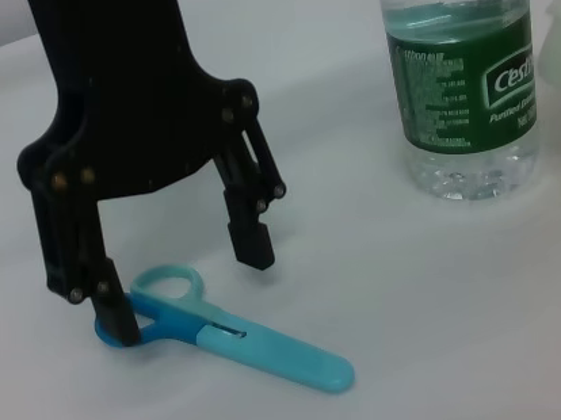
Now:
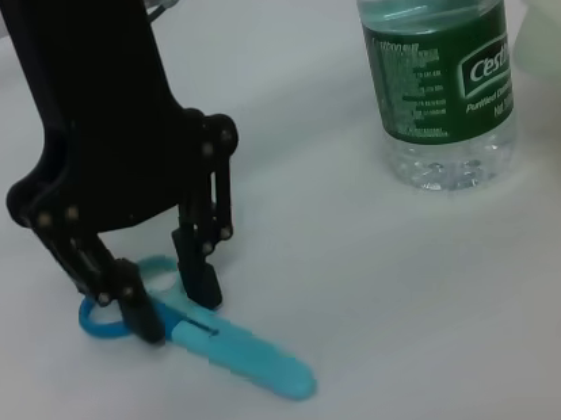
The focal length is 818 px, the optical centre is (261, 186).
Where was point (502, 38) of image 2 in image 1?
[527, 49]
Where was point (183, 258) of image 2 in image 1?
moved
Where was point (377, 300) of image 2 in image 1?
[397, 309]
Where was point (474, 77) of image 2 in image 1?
[499, 88]
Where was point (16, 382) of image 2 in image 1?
[34, 384]
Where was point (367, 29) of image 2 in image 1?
[392, 37]
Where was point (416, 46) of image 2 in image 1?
[441, 56]
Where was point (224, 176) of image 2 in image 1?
moved
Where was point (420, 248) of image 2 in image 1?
[441, 258]
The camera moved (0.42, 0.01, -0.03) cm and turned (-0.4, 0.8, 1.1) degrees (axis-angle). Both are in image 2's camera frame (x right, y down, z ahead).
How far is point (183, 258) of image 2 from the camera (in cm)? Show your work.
Match in image 1: it moved, so can't triangulate
Depth by eye ≈ 33.9 cm
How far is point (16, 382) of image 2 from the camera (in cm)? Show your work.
Match in image 1: (34, 384)
Lens distortion: small
With the camera's turn undone = (34, 384) rotated by (0.4, -0.8, -1.1) degrees = (26, 383)
Shift in x = 26 - 16 = 10 px
Pixels from centre = 26 - 261 = -235 px
Depth = (focal length * move right - pixels from centre * move ahead) / shift = (818 * 0.42 - (-235) * (-0.03)) / 10 = (343.56 - 7.05) / 10 = 336.51 / 10 = 33.7 cm
